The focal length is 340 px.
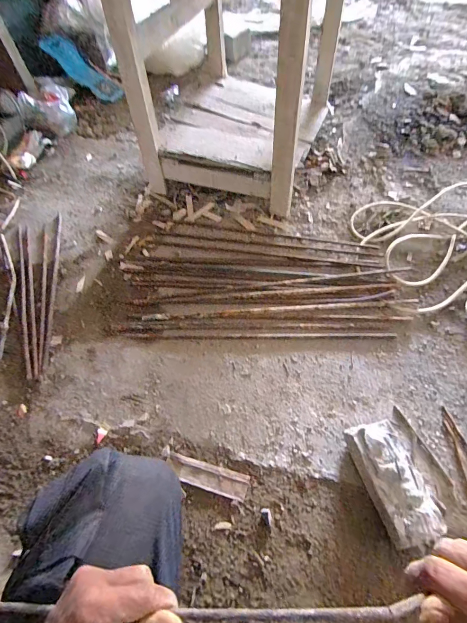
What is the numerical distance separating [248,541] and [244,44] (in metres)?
2.02

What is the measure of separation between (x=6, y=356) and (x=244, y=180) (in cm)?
77.4

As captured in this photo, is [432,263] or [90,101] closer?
[432,263]

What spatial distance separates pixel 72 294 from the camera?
893 millimetres

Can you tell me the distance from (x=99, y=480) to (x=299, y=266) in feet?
2.18

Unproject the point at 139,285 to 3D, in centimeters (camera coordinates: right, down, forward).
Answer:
(-24.8, -6.8, 89.6)

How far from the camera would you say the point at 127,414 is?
2.315 feet

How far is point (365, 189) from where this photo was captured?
1.06 m

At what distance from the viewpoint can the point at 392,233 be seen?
3.045 ft

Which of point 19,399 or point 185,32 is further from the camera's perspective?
point 185,32

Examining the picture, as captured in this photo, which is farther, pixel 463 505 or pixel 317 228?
pixel 317 228

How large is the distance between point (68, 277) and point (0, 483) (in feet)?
1.65

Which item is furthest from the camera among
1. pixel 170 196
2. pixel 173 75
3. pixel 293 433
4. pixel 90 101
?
pixel 173 75

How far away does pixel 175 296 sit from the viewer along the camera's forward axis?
0.86 m

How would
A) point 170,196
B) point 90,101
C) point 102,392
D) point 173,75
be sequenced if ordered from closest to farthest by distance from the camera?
point 102,392
point 170,196
point 90,101
point 173,75

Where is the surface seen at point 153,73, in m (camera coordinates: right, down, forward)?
(-0.385, -1.139, 1.632)

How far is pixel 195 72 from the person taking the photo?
162.8cm

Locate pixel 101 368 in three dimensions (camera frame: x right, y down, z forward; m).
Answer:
(-0.301, 0.129, 0.773)

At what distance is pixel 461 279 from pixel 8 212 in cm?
135.0

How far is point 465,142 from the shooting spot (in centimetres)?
114.5

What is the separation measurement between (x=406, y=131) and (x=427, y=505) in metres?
1.19

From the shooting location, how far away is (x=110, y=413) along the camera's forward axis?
0.71 metres

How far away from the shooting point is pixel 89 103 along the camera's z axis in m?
1.44
